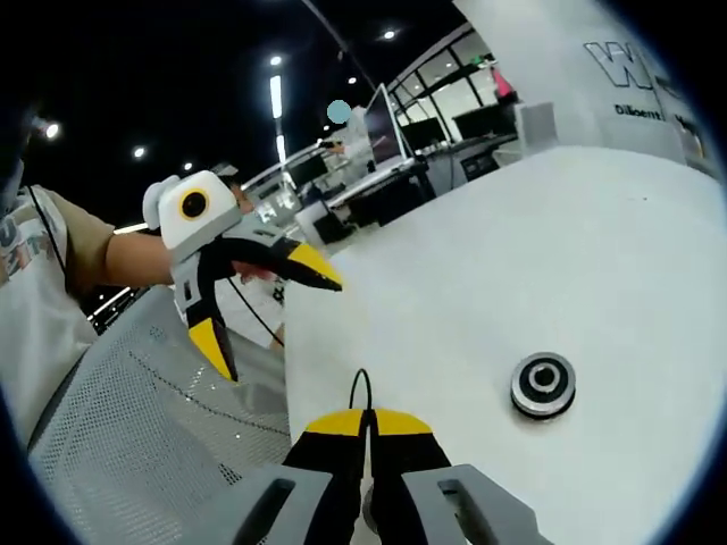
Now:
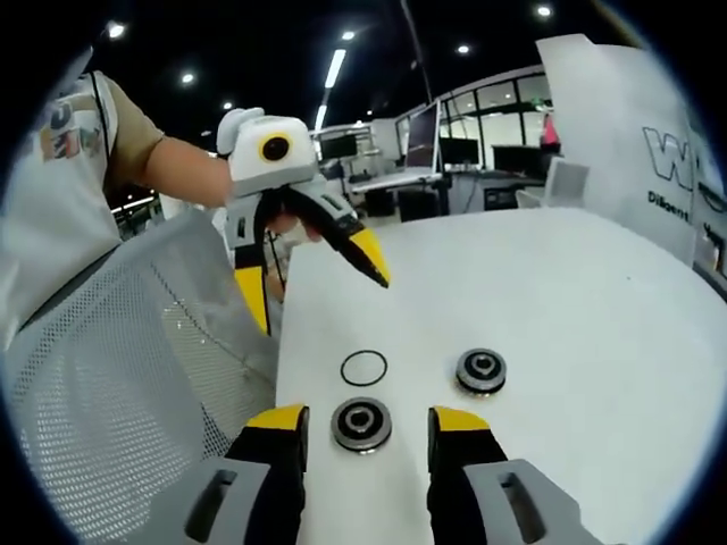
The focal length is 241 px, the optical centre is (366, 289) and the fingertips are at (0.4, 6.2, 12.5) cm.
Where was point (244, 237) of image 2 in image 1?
[192, 297]
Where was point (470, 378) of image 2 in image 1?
[531, 402]
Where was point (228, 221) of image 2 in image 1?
[177, 288]
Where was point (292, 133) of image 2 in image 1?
[203, 184]
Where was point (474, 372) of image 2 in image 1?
[534, 393]
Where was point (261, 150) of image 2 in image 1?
[182, 211]
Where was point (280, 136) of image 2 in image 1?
[192, 192]
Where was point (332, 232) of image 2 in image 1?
[274, 261]
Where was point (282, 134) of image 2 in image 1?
[194, 189]
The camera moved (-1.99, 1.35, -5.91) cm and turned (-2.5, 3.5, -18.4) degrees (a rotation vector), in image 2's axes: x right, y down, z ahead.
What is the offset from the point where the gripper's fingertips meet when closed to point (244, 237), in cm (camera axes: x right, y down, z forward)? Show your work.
In image 1: (192, 297)
Lens distortion: too large to triangulate
Depth ~ 16.5 cm
Right of the camera ~ -9.3 cm
Down from the camera ~ -4.0 cm
Offset = (right, down, depth) - fingertips = (-9.3, -4.0, 16.5) - (0.4, 6.2, 12.5) = (-9.7, -10.2, 4.0) cm
Between the fingers? no
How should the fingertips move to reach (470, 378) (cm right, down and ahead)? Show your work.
In image 1: (531, 402)
Lens distortion: too large to triangulate
Depth ~ 16.2 cm
Right of the camera ~ 7.9 cm
Down from the camera ~ 6.8 cm
Offset = (right, down, depth) - fingertips = (7.9, 6.8, 16.2) - (0.4, 6.2, 12.5) = (7.5, 0.6, 3.7) cm
Between the fingers? no
